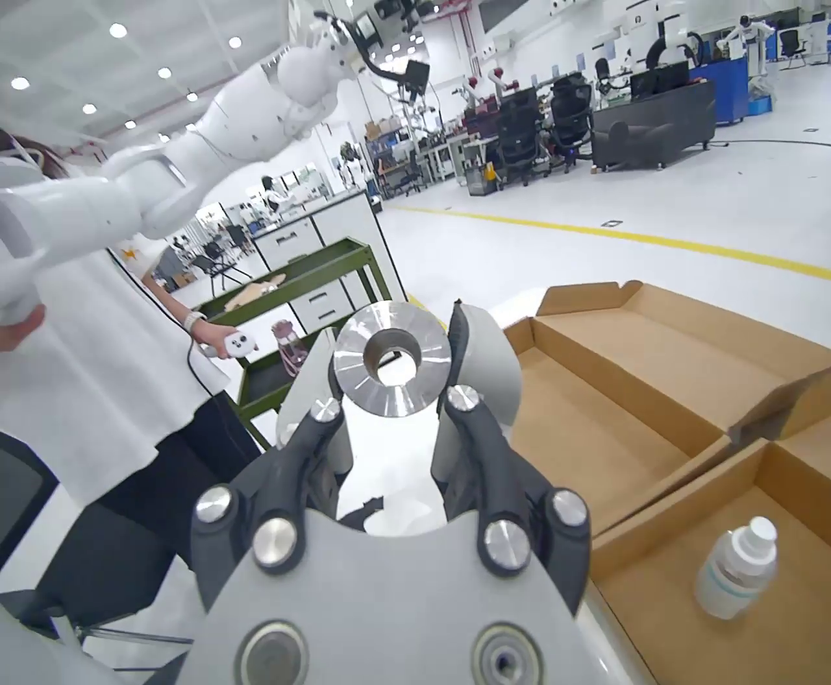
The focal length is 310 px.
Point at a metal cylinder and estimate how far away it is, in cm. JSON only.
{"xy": [428, 348], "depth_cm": 10.8}
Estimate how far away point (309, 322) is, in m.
2.116
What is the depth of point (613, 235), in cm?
199.8
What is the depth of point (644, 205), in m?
2.175
